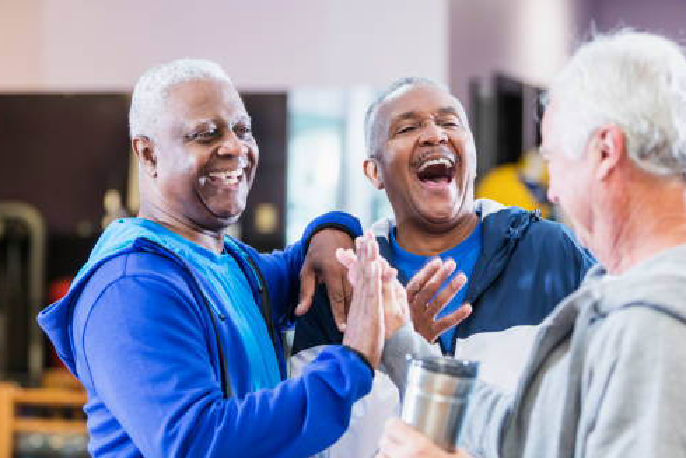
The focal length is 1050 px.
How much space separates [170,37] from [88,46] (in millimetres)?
413

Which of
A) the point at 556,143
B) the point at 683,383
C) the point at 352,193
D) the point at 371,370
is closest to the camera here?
the point at 683,383

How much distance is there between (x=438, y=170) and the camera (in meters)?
1.97

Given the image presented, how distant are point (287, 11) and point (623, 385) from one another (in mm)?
3896

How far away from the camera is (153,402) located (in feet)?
4.66

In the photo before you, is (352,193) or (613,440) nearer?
(613,440)

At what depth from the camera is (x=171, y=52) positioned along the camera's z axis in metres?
4.94

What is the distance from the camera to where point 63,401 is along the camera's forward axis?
4.35 metres

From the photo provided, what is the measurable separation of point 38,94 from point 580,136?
407 cm

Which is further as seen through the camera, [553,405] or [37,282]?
[37,282]

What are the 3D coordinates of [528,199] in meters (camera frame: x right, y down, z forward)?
(0.85, -0.13, 4.79)

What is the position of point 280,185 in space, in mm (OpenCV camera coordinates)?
(-269, -188, 4551)

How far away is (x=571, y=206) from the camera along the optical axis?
1.28 m

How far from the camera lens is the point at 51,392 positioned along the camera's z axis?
438cm

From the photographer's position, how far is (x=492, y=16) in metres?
5.40

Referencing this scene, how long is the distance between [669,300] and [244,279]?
2.82 ft

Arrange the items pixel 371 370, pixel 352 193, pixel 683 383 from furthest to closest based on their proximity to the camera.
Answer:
1. pixel 352 193
2. pixel 371 370
3. pixel 683 383

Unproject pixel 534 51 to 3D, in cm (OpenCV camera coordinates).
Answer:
(118, -110, 645)

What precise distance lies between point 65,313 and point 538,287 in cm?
80

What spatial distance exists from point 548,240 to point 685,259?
28.2 inches

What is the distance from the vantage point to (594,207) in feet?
4.07

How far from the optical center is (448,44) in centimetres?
462
